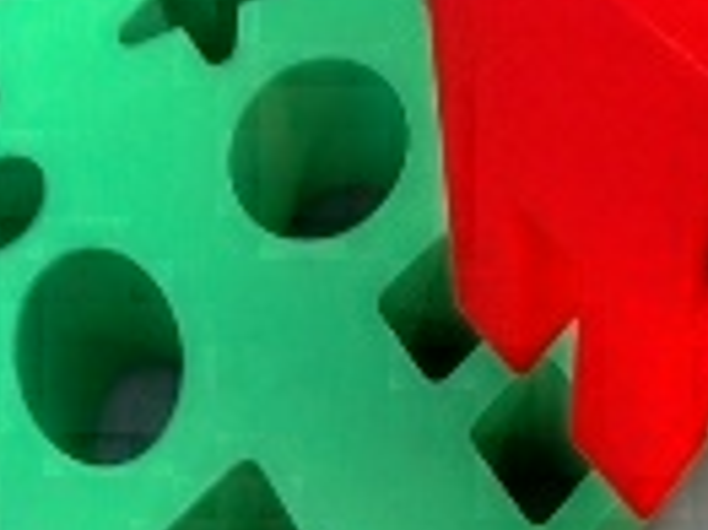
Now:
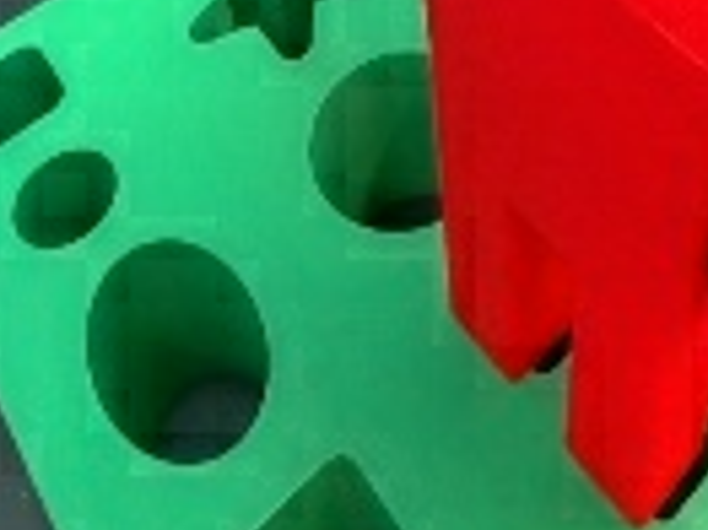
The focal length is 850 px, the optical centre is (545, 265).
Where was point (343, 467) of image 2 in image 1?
[251, 470]
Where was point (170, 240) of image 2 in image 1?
[93, 246]
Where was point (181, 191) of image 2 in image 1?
[105, 198]
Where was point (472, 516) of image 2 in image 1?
[365, 518]
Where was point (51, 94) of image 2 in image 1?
out of view
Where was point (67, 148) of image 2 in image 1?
out of view
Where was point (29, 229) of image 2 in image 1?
out of view
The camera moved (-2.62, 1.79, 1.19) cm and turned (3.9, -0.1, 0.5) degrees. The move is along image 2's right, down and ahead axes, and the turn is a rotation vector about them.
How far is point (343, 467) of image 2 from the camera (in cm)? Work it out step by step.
Same point in image 1: (251, 470)
Lens distortion: small, but non-square pixels can throw off triangulation
Depth ≈ 19.6 cm
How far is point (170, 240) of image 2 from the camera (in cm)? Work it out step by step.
Same point in image 1: (93, 246)
Lens distortion: small
Corrected for the turn = (93, 246) rotated by (-3.9, 0.1, -0.5) degrees = (95, 308)
Shift in x = 95 − 170 = -75 px
Pixels from centre = 95 − 545 = -450 px
Depth = (focal length × move right − pixels from centre × move ahead) ÷ shift = (850 × (-2.62) − (-450) × 1.19) ÷ (-75) = (-2227 − (-535.5)) ÷ (-75) = -1691.5 ÷ (-75) = 22.6 cm
